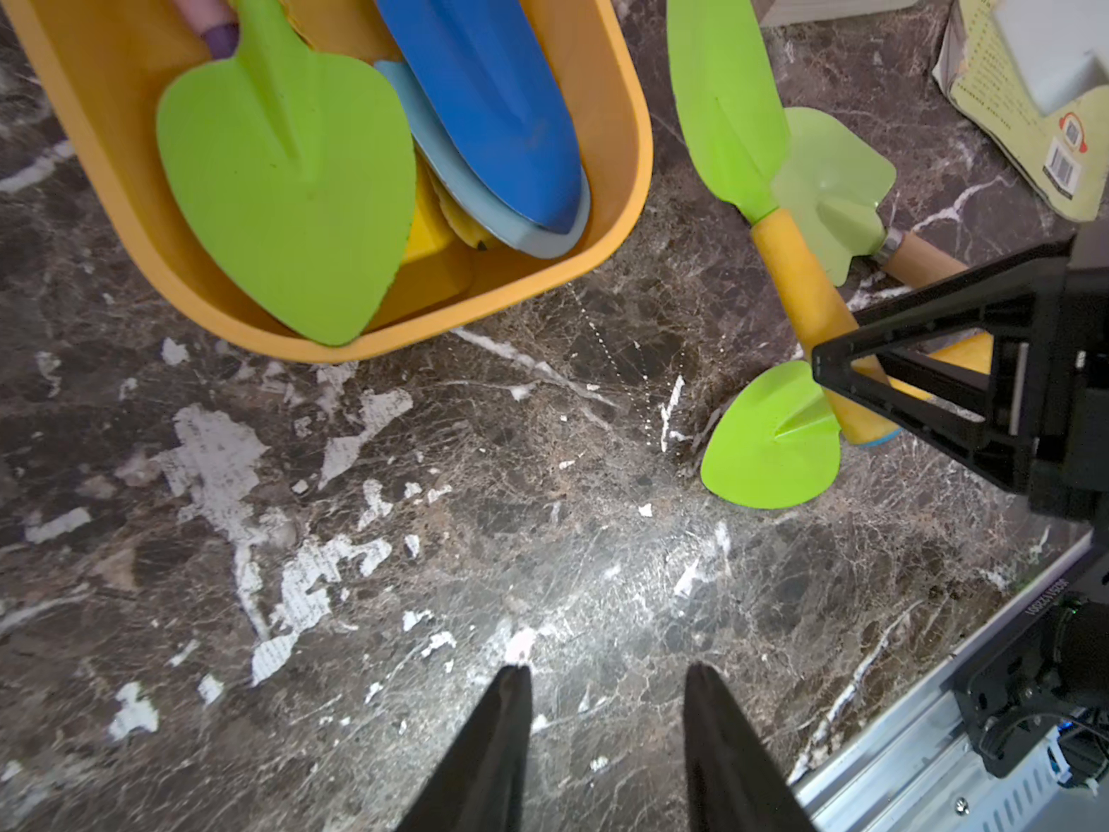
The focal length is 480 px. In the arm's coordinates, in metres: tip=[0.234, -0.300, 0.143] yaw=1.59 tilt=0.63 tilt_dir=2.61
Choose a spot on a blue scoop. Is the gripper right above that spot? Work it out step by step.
Blue scoop: pixel (487, 110)
Where the gripper would land: (507, 555)
Gap right in the picture: about -0.016 m
Gap up in the picture: about 0.165 m
Picture right, in the arm's axes = (cos(yaw), sin(yaw)) = (cos(1.59), sin(1.59)) = (-0.019, 1.000)
Picture up, in the arm's axes = (-sin(yaw), cos(yaw)) = (-1.000, -0.019)
Move = gap right * picture right + gap up * picture up = -0.016 * (-0.019, 1.000) + 0.165 * (-1.000, -0.019) = (-0.165, -0.019) m
Target = tip + move = (0.234, -0.300) + (-0.165, -0.019) = (0.069, -0.319) m
Length of the move = sqrt((-0.165)^2 + (-0.019)^2) = 0.166 m
Lined up (within 0.02 m)? 0.166 >= 0.02, so no
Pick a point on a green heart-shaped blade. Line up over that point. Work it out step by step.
Green heart-shaped blade: pixel (289, 168)
Where the gripper would land: (507, 555)
Gap right in the picture: about -0.077 m
Gap up in the picture: about 0.128 m
Picture right, in the arm's axes = (cos(yaw), sin(yaw)) = (cos(1.59), sin(1.59)) = (-0.019, 1.000)
Picture up, in the arm's axes = (-sin(yaw), cos(yaw)) = (-1.000, -0.019)
Move = gap right * picture right + gap up * picture up = -0.077 * (-0.019, 1.000) + 0.128 * (-1.000, -0.019) = (-0.127, -0.079) m
Target = tip + move = (0.234, -0.300) + (-0.127, -0.079) = (0.107, -0.379) m
Length of the move = sqrt((-0.127)^2 + (-0.079)^2) = 0.150 m
Lined up before moving (within 0.02 m)? 0.150 >= 0.02, so no
